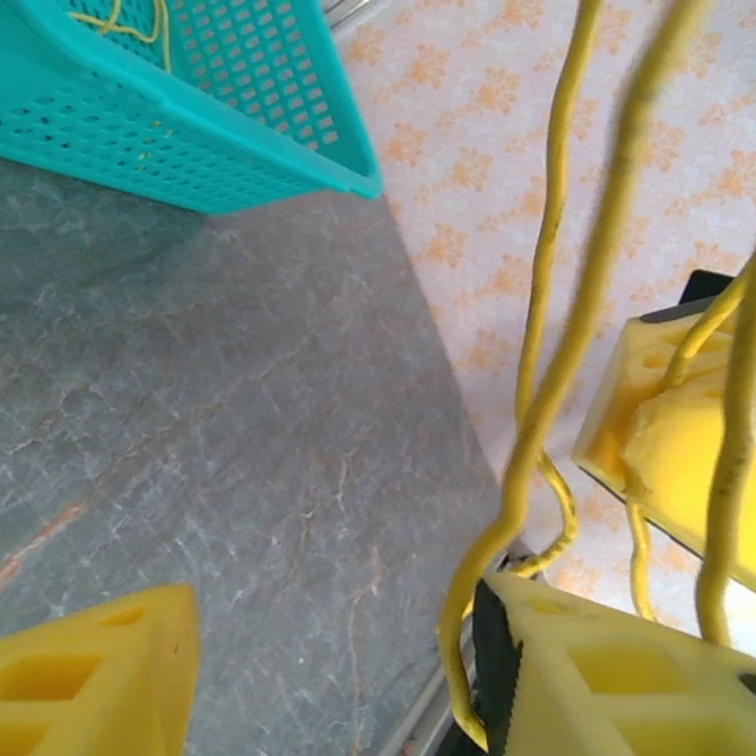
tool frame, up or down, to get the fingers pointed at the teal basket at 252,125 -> up
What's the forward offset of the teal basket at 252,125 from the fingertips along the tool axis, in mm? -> around 208 mm
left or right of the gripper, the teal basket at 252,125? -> left
